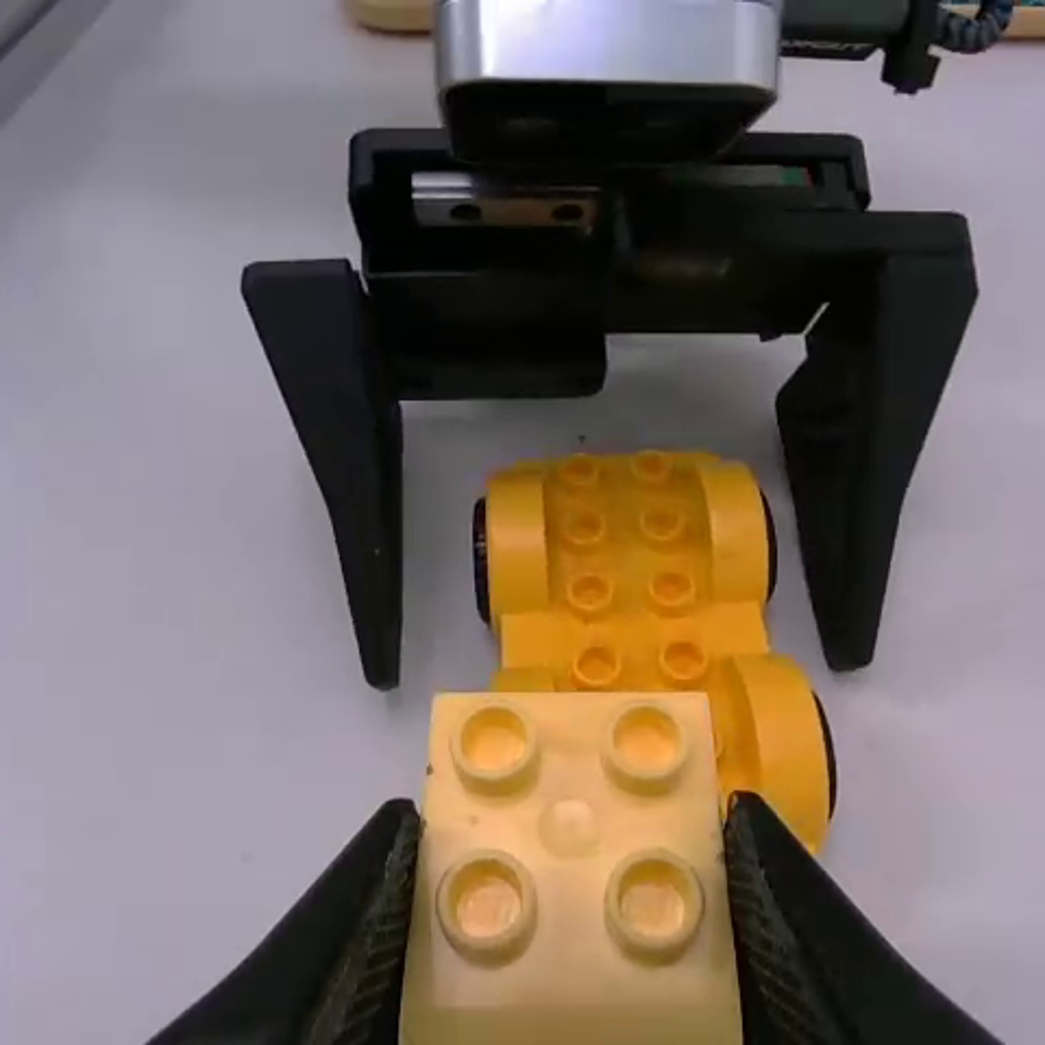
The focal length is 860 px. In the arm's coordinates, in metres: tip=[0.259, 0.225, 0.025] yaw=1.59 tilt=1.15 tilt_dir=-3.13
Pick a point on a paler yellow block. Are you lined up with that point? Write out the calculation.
Paler yellow block: pixel (571, 902)
Going straight down, the gripper lands at: (577, 845)
Error right in the picture ≈ 0.000 m
Error up in the picture ≈ -0.008 m
Picture right, in the arm's axes = (cos(yaw), sin(yaw)) = (cos(1.59), sin(1.59)) = (-0.019, 1.000)
Picture up, in the arm's axes = (-sin(yaw), cos(yaw)) = (-1.000, -0.019)
Move = error right × picture right + error up × picture up = 0.000 × (-0.019, 1.000) + (-0.008) × (-1.000, -0.019) = (0.008, 0.000) m
New position = tip + move = (0.259, 0.225) + (0.008, 0.000) = (0.267, 0.225) m
Length of the move = √(0.008² + 0.000²) = 0.008 m
Lined up (within 0.02 m)? 0.008 < 0.02, so yes
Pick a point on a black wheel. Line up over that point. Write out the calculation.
Black wheel: pixel (477, 512)
Going straight down, the gripper lands at: (577, 845)
Error right in the picture ≈ -0.019 m
Error up in the picture ≈ 0.083 m
Picture right, in the arm's axes = (cos(yaw), sin(yaw)) = (cos(1.59), sin(1.59)) = (-0.019, 1.000)
Picture up, in the arm's axes = (-sin(yaw), cos(yaw)) = (-1.000, -0.019)
Move = error right × picture right + error up × picture up = -0.019 × (-0.019, 1.000) + 0.083 × (-1.000, -0.019) = (-0.083, -0.021) m
New position = tip + move = (0.259, 0.225) + (-0.083, -0.021) = (0.176, 0.204) m
Length of the move = √((-0.083)² + (-0.021)²) = 0.086 m
Lined up before the move (within 0.02 m)? 0.086 ≥ 0.02, so no
